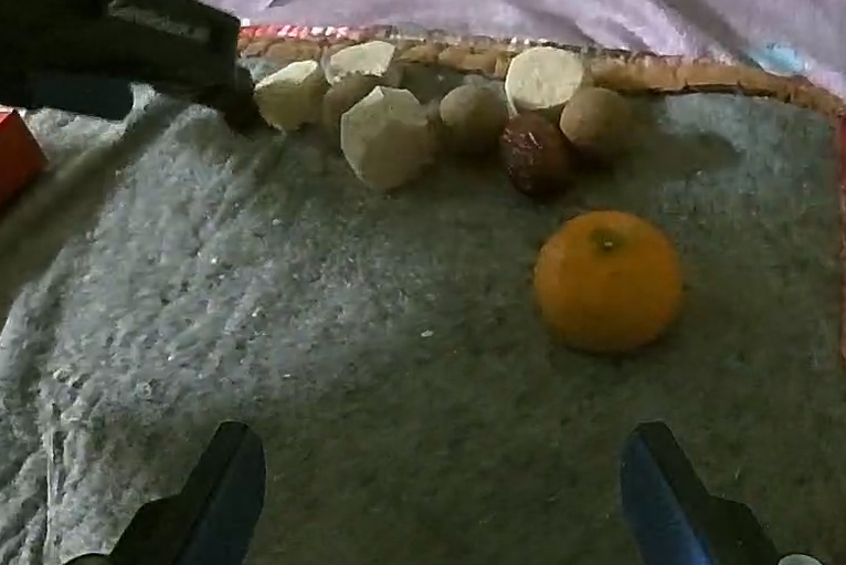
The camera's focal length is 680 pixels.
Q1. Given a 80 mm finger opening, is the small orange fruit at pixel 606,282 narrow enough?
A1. yep

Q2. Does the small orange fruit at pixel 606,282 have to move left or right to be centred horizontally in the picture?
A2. left

